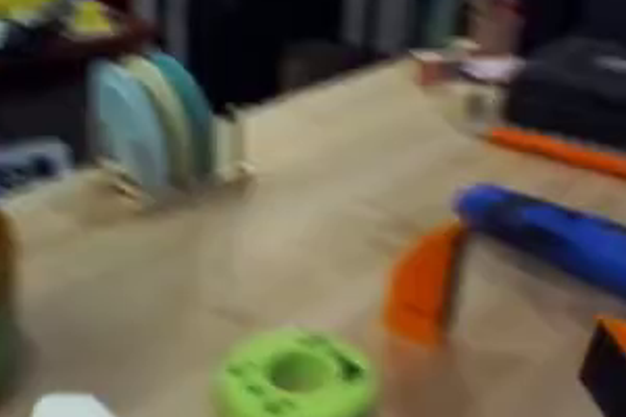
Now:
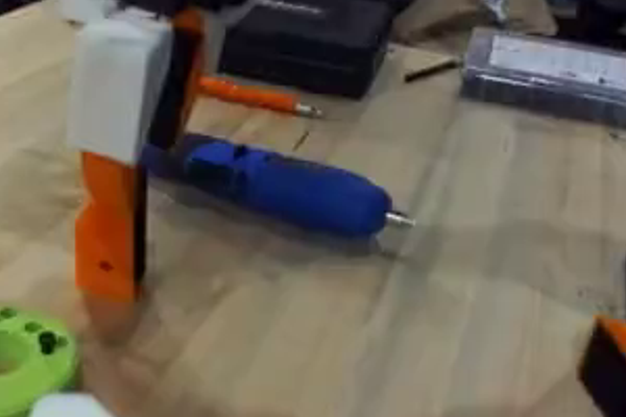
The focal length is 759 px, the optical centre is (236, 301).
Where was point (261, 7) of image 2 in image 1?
[608, 70]
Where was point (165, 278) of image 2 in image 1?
[471, 329]
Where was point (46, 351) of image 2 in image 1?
[347, 379]
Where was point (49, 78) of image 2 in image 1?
[387, 133]
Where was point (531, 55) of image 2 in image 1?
out of view
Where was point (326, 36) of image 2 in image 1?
out of view
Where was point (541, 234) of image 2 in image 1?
out of view
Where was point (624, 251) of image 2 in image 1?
out of view
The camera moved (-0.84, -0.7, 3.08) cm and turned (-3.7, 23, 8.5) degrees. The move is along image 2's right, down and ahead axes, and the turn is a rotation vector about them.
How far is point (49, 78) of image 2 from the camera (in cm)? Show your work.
In image 1: (387, 133)
Lens distortion: small
Corrected for the turn = (387, 133) rotated by (3.7, -23, -8.5) degrees = (48, 81)
Disparity in y = 81 - 78 = 3 px, too small to triangulate
Estimated depth ≈ 75.6 cm
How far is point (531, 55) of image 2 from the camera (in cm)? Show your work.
In image 1: out of view, so can't triangulate
Estimated depth ≈ 86.1 cm
